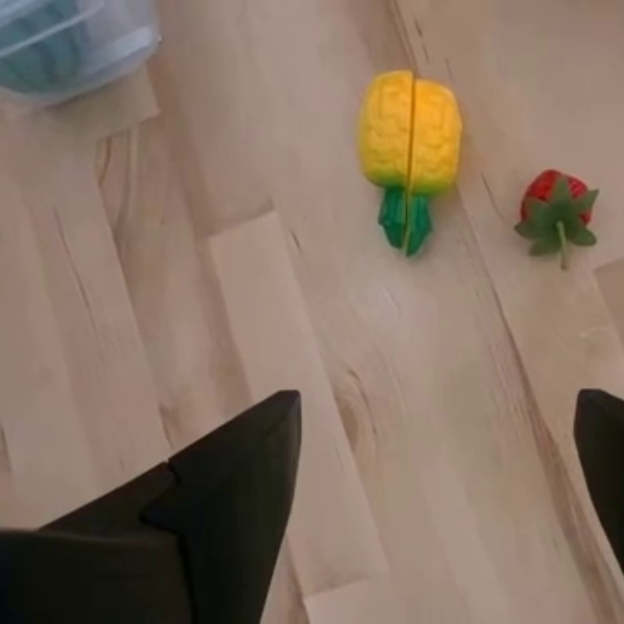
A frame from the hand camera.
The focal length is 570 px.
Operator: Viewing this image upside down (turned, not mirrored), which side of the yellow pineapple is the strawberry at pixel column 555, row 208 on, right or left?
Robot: left
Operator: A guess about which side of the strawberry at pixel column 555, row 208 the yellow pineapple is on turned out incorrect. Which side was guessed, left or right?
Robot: right
